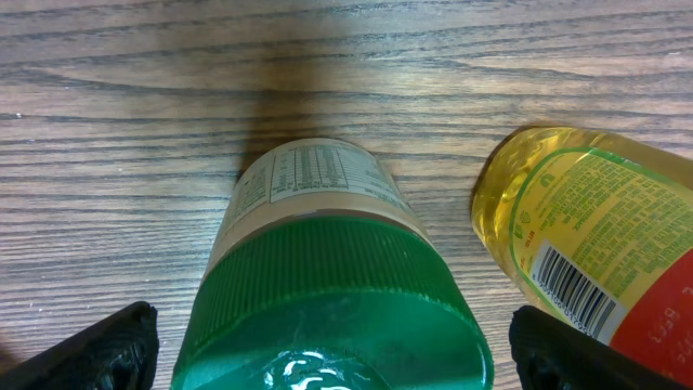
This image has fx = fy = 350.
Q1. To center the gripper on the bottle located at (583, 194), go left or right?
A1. right

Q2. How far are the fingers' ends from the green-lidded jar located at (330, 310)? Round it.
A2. approx. 0.03 meters

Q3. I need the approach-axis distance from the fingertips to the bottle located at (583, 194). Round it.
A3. approx. 0.02 meters

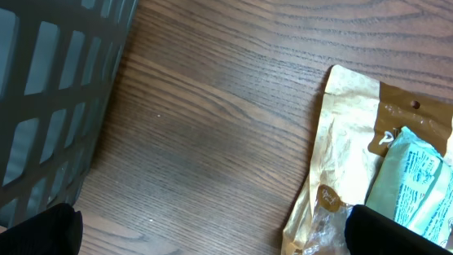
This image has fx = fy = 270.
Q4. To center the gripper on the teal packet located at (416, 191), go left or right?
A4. right

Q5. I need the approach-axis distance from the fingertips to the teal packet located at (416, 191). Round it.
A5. approx. 0.08 meters

